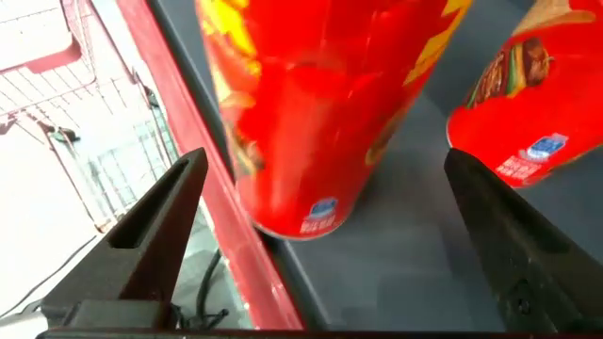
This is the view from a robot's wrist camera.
Query: Tell which is farther away: the spot at (87, 118) or the spot at (73, 217). Reply in plain English.
Result: Of the spot at (87, 118) and the spot at (73, 217), the more distant from the viewpoint is the spot at (87, 118).
Query: What's the z-distance of the spot at (422, 269) from the camera? Reply in plain English.
Result: The camera is separated from the spot at (422, 269) by 16.1 cm.
Query: Range to the spot at (510, 165)? Reply in plain English.
Result: The distance from the camera to the spot at (510, 165) is 16.6 cm.
Query: Tell which is farther away: the spot at (39, 65) or the spot at (372, 269). Reply in plain English.
Result: Of the spot at (39, 65) and the spot at (372, 269), the one sitting further away is the spot at (39, 65).
Query: What distance separates the spot at (187, 120) from the camera? Reply in plain English.
Result: The spot at (187, 120) sits 19.0 cm from the camera.
